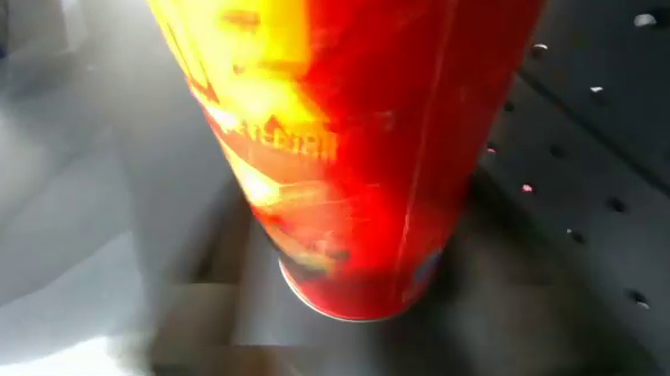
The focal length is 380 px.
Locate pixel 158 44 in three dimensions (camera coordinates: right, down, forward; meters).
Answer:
(-0.130, -0.106, 0.272)

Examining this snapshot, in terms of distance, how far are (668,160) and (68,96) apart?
316mm

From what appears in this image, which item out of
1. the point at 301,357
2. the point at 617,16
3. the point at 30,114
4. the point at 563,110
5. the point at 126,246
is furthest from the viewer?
the point at 30,114

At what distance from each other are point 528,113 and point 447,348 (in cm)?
8.7

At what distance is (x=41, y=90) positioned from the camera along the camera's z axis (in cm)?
25.6

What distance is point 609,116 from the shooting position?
0.360ft

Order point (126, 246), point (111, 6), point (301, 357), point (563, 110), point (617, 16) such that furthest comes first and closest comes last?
point (111, 6), point (126, 246), point (301, 357), point (563, 110), point (617, 16)

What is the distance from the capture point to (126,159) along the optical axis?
21.7 cm

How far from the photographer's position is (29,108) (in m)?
0.248

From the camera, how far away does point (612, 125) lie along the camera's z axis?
0.110m

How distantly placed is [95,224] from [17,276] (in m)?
0.040

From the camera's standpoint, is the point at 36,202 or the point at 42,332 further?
the point at 36,202

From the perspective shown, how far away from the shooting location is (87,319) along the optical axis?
0.547 feet

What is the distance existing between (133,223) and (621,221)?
0.211 m

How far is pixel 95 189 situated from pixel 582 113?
0.758 feet

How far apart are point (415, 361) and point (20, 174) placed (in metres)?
0.239

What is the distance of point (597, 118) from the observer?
0.372 ft

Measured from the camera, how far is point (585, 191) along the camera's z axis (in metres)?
0.128

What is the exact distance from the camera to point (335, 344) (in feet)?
0.474

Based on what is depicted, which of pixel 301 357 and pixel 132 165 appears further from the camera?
pixel 132 165

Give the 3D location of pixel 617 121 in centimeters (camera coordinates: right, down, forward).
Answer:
(8.2, -1.9, 10.8)

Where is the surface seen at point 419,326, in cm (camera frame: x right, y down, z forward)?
(3.0, 5.0, 13.5)

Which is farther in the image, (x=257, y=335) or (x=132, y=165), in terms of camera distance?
(x=132, y=165)
